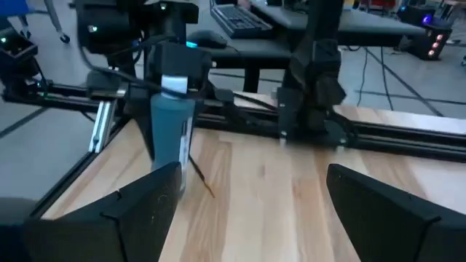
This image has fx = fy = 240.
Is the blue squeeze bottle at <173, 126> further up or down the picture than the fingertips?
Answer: Up.
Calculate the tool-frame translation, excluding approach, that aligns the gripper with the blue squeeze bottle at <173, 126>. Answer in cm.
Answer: Left: 7.5 centimeters, down: 2.8 centimeters.
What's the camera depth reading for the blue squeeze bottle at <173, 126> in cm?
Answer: Roughly 25.6 centimeters.
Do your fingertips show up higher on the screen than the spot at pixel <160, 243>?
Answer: Yes.
